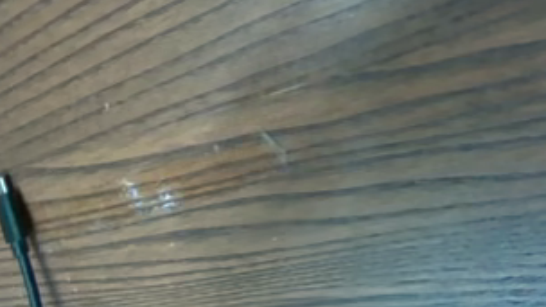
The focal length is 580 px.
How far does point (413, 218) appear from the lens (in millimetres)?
185

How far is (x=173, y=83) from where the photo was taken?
0.198 m

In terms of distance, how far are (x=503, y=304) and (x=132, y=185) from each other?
0.433 feet

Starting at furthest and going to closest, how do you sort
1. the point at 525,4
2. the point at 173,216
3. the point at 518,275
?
the point at 173,216 → the point at 518,275 → the point at 525,4

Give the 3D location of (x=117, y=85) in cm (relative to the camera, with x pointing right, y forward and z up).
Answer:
(-5.6, 20.5, 2.4)

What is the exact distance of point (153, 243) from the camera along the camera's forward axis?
0.720ft

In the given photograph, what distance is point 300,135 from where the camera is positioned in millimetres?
189

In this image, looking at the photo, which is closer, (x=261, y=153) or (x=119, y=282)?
(x=261, y=153)

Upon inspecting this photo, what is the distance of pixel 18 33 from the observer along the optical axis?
212 millimetres

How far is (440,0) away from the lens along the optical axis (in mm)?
165

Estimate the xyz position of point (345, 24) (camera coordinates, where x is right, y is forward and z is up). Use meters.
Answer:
(0.021, 0.174, 0.038)

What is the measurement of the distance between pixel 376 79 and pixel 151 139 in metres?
0.082

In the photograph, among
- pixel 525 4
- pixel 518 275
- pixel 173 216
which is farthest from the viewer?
pixel 173 216

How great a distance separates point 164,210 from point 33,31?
82mm

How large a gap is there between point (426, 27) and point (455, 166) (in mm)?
42

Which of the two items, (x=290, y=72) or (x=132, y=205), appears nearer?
(x=290, y=72)

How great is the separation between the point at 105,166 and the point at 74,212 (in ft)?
0.088

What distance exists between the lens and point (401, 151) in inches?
7.09

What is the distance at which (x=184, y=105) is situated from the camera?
0.199 m

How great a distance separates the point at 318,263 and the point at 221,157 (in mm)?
49

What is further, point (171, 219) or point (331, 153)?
point (171, 219)

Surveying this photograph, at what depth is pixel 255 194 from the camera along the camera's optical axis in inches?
7.87

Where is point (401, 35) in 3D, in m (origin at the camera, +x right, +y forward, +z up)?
(0.037, 0.170, 0.034)
